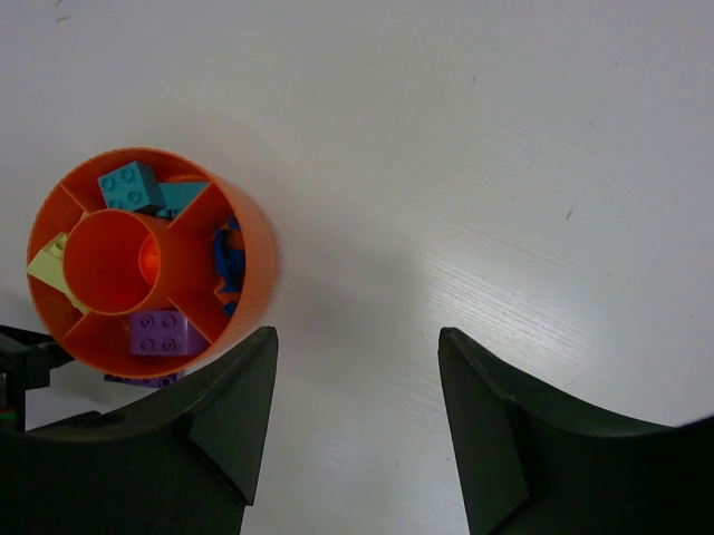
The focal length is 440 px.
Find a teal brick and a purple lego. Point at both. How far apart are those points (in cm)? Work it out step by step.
Teal brick: pixel (129, 188), depth: about 28.9 cm
Purple lego: pixel (160, 333), depth: about 29.1 cm
Difference in the image plane: about 9.8 cm
Depth difference = 29.1 - 28.9 = 0.2 cm
Straight-line distance = sqrt(difference in the image plane^2 + depth difference^2) = sqrt(9.8^2 + 0.2^2) = 9.8 cm
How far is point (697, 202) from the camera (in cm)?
34.0
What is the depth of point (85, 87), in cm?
37.9
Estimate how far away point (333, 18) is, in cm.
36.3
